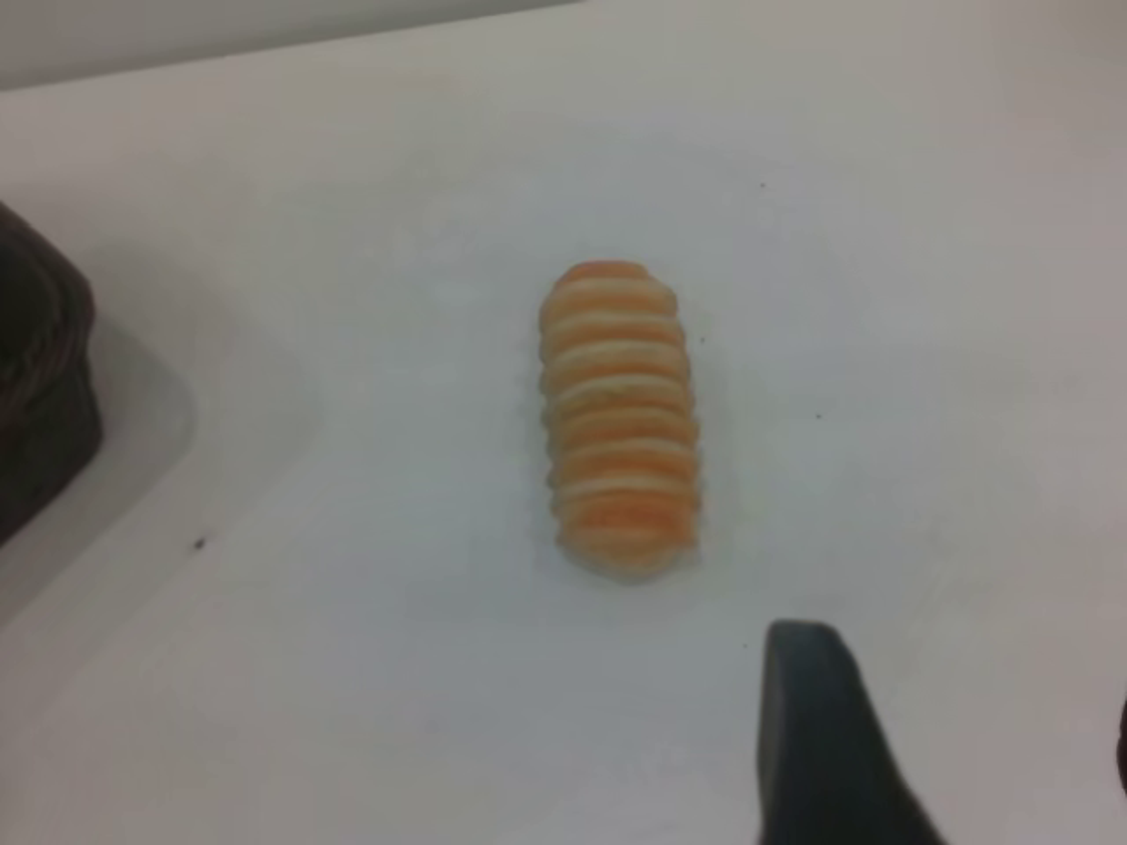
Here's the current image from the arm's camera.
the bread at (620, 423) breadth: 2.4 in
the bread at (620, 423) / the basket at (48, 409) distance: 9.5 in
